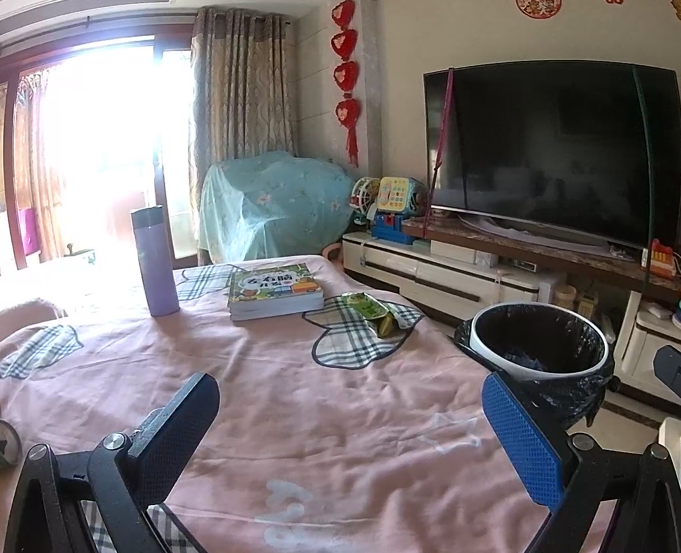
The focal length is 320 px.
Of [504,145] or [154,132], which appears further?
[154,132]

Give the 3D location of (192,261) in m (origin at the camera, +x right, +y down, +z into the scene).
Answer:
(-1.259, -0.134, 2.532)

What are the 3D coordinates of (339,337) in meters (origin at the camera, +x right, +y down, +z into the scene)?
(-0.001, 0.085, 0.441)

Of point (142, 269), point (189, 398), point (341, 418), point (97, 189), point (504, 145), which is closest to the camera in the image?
point (189, 398)

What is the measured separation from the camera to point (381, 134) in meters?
1.928

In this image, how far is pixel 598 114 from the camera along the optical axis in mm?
793

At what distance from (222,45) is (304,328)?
262.4 centimetres

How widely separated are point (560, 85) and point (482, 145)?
1.588 feet

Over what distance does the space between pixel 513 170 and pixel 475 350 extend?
3.762 ft

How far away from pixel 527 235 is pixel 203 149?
7.354 ft

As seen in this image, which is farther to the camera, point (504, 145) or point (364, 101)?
point (364, 101)

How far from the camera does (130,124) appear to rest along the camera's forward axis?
2731 millimetres

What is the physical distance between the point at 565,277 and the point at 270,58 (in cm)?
270.2

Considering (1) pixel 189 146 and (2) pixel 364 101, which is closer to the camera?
(2) pixel 364 101

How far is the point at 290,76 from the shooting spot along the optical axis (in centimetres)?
246.2

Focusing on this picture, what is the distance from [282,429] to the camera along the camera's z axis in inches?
10.92

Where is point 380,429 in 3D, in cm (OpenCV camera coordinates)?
(3.7, 14.2, 27.3)

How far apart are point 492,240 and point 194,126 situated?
7.127ft

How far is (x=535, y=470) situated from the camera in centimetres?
6.2

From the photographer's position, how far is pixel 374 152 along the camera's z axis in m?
1.953

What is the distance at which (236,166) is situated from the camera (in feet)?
7.030

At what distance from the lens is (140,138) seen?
2885 mm

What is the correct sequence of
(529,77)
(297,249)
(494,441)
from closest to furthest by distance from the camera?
(494,441) → (529,77) → (297,249)
